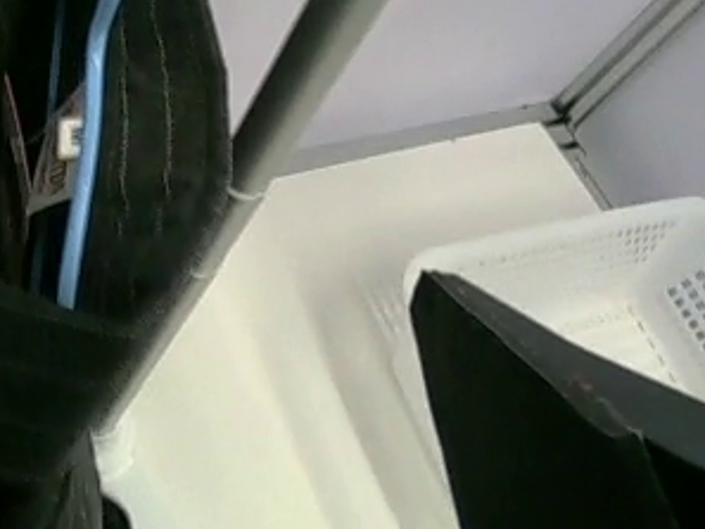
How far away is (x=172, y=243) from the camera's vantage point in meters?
0.193

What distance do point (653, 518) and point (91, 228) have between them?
139mm

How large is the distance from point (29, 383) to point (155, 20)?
3.37 inches

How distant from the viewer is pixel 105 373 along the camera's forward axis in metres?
0.180

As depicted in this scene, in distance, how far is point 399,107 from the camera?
2.729ft

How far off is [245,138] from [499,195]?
0.588m

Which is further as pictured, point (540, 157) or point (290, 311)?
point (540, 157)

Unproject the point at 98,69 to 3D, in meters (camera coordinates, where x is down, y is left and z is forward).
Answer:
(-0.042, 0.055, 0.193)

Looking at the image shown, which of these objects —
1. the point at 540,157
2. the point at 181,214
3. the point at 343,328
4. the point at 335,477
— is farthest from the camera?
the point at 540,157

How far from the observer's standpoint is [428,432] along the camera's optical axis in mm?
701

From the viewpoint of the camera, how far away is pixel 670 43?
91.9 cm

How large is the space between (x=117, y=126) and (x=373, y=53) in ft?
1.748

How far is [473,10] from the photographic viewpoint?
732mm

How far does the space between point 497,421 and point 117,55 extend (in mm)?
128

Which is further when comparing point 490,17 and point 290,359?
point 490,17

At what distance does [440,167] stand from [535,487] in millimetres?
761

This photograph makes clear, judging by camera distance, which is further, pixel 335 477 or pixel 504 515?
pixel 335 477

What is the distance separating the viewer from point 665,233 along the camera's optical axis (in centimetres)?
81.6

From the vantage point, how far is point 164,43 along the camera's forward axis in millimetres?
204

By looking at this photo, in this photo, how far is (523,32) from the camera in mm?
816

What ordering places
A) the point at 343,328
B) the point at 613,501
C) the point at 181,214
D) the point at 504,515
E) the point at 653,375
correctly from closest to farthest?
the point at 613,501, the point at 504,515, the point at 181,214, the point at 343,328, the point at 653,375

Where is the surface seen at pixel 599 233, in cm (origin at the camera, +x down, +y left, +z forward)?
(-2.6, -18.8, 75.9)

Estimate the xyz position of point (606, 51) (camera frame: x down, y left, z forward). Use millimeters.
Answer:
(-213, -247, 949)
